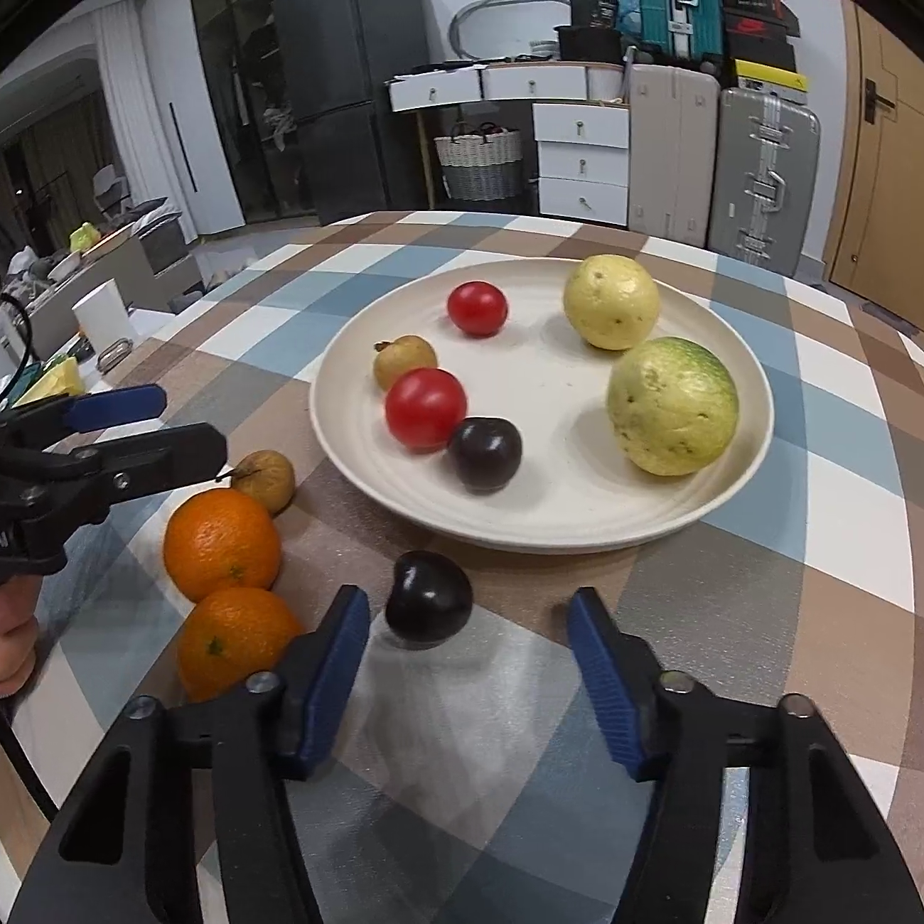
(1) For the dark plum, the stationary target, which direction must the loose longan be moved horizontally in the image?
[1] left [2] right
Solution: 2
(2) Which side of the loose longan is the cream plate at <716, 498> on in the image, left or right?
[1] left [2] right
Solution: 2
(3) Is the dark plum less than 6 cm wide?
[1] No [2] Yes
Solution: 2
